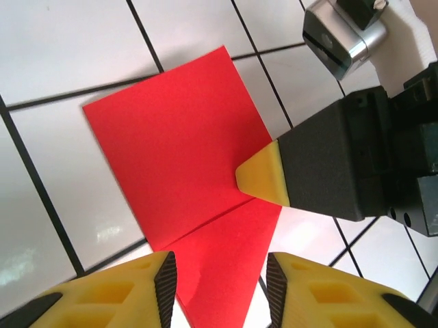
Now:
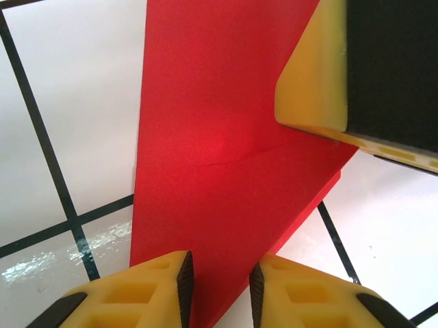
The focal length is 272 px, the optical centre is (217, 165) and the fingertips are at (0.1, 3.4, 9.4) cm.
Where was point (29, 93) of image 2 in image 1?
[33, 168]
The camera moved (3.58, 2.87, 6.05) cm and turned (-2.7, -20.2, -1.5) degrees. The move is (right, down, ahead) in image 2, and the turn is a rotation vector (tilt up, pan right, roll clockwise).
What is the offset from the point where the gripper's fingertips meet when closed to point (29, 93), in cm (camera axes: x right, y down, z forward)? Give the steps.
Match in image 1: (33, 168)
Lens distortion: small
Without the rotation = (33, 168) rotated by (2.7, 20.2, 1.5) degrees = (150, 153)
Disparity in x = 150 − 29 = 121 px
Pixels from centre = 150 − 217 = -67 px
Depth = (focal length × move right − pixels from centre × move ahead) / disparity = (272 × 3.58 − (-67) × 6.05) / 121 = (973.76 − (-405.35)) / 121 = 1379.11 / 121 = 11.4 cm
Right of the camera = (x − centre x) × depth / focal length = (29 − 217) × 11.4 / 272 = -7.9 cm
Down from the camera = (y − centre y) × depth / focal length = (93 − 165) × 11.4 / 272 = -3.0 cm
From the fingertips = (right, down, depth) − fingertips = (-7.9, -3.0, 11.4) − (0.1, 3.4, 9.4) = (-8.0, -6.4, 2.0) cm
Would closing now pinch that exact spot? no
